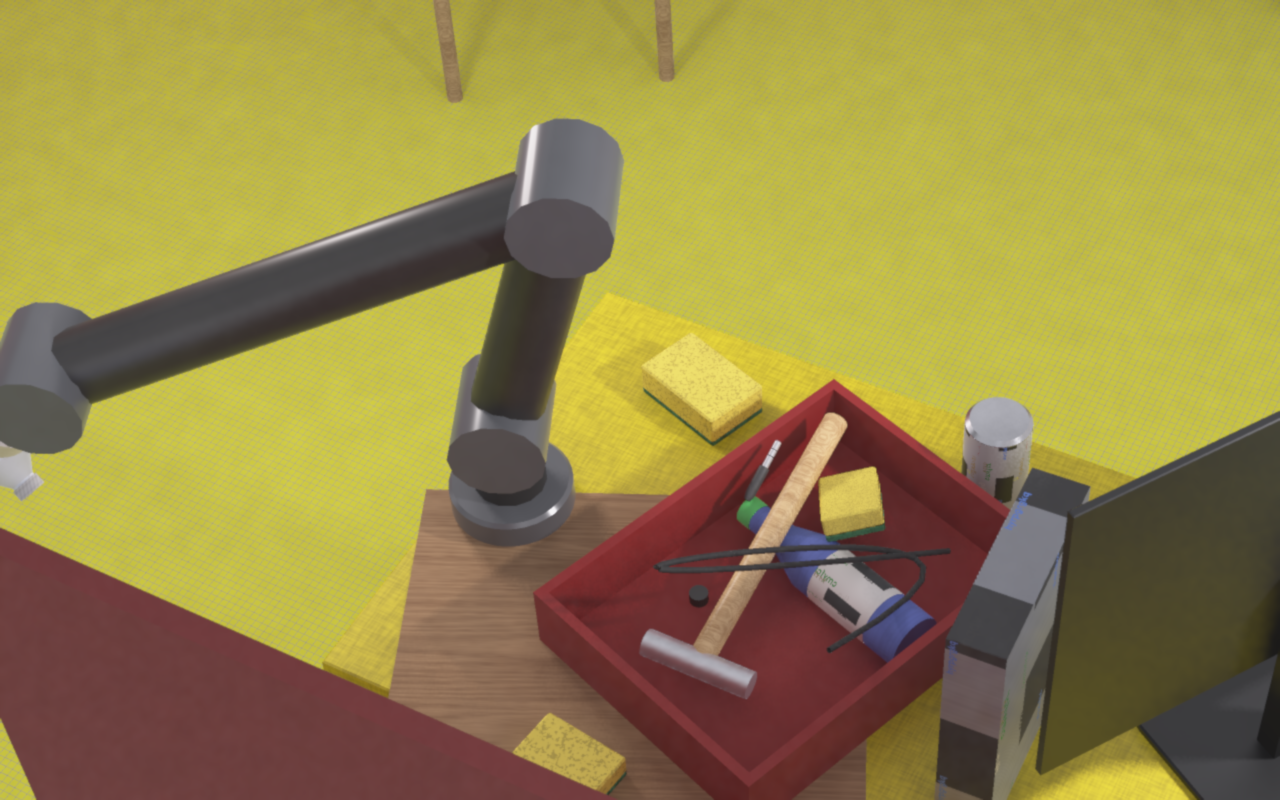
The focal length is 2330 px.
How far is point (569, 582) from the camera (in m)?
2.229
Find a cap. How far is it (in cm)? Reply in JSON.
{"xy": [698, 596], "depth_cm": 227.6}
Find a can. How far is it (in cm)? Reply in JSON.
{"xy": [998, 447], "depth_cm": 225.1}
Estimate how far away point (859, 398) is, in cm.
236.1
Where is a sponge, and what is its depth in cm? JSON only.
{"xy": [573, 754], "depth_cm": 214.4}
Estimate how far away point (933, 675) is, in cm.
219.6
